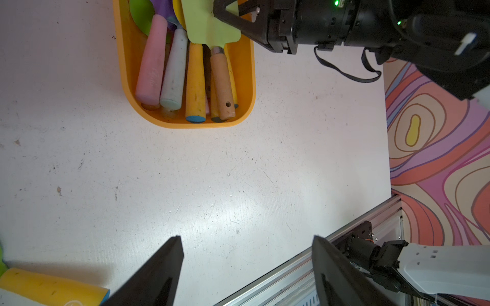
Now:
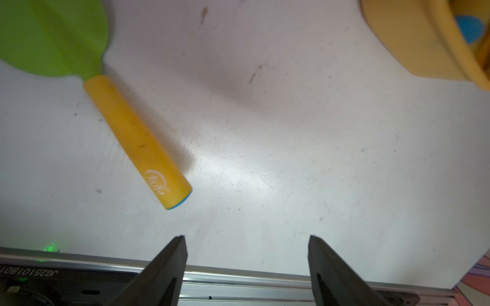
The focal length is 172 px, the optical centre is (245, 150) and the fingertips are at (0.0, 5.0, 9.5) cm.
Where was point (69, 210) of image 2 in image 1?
out of view
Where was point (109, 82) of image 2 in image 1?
[14, 270]
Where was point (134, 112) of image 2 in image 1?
[40, 275]
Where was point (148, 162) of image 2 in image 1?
[63, 299]
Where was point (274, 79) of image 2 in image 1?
[132, 186]
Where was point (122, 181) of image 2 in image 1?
out of view
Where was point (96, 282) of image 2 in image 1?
out of view
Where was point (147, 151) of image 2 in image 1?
[59, 293]
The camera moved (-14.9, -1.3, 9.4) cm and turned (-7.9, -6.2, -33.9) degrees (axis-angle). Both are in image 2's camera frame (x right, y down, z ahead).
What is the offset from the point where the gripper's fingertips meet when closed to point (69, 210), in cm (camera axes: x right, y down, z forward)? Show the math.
Same point in image 1: out of view, so can't triangulate
Estimated depth ~ 15.3 cm
Right of the camera ~ -15.8 cm
Down from the camera ~ 5.1 cm
From the fingertips = (right, down, depth) - fingertips = (-15.8, 5.1, 15.3) - (0.0, 5.0, 9.5) = (-15.8, 0.1, 5.8) cm
Between the fingers? no
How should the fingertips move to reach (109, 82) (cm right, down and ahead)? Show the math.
Same point in image 1: (14, 270)
Lens distortion: small
With the camera's turn undone = (14, 270) rotated by (7.9, 6.2, 33.9) degrees = (48, 109)
Parallax in x = 48 - 109 = -61 px
Pixels from centre = 48 - 245 = -197 px
Depth = (focal length * move right - pixels from centre * move ahead) / parallax = (172 * (-14.9) - (-197) * 9.4) / (-61) = (-2562.8 - (-1851.8)) / (-61) = -711 / (-61) = 11.7 cm
Right of the camera ~ -9.3 cm
Down from the camera ~ -4.3 cm
From the fingertips = (right, down, depth) - fingertips = (-9.3, -4.3, 11.7) - (0.0, 5.0, 9.5) = (-9.3, -9.3, 2.2) cm
Between the fingers? no
